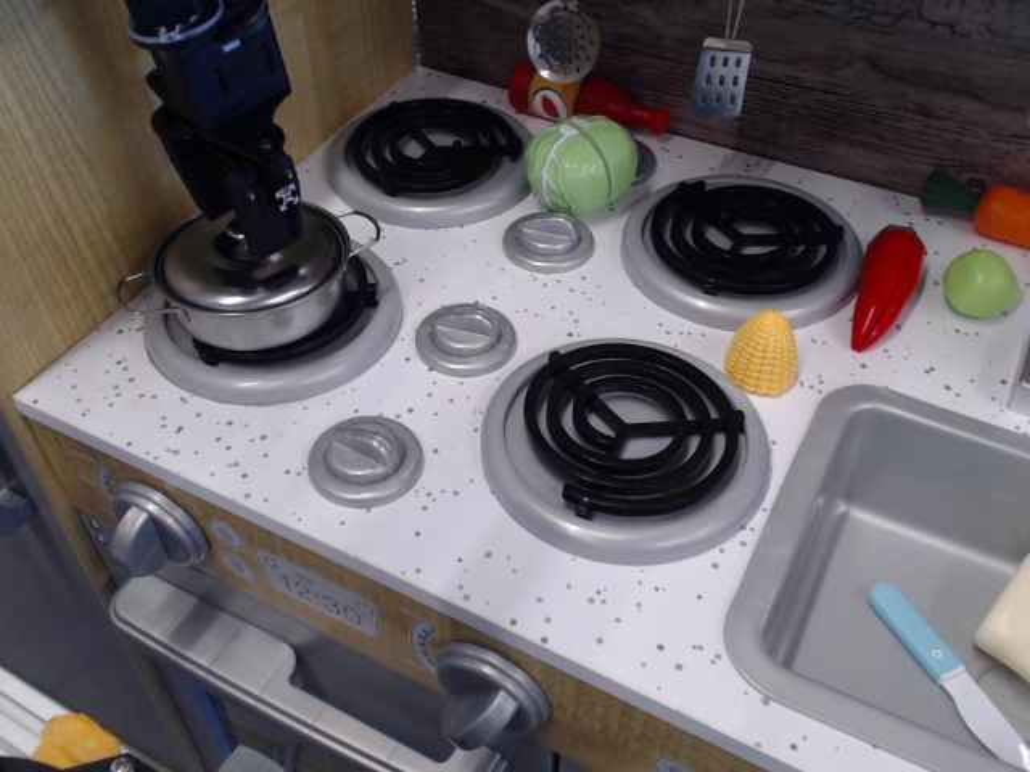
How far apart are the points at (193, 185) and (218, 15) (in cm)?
10.1
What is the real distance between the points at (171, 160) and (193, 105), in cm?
6.2
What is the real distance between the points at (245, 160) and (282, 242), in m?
0.049
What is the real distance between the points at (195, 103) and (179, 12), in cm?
3.8
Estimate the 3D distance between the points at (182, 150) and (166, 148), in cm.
1.0
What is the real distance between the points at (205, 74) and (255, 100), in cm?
2.7
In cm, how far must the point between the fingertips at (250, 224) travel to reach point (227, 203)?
2.3
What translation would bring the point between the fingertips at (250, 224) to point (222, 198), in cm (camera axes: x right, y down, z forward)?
-1.6, -1.4, 0.9
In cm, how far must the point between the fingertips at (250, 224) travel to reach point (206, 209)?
2.5
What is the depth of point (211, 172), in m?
0.476
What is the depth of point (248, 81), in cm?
42.2
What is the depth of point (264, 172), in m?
0.423
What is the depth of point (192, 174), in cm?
46.9
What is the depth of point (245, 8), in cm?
40.4
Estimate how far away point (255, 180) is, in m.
0.422
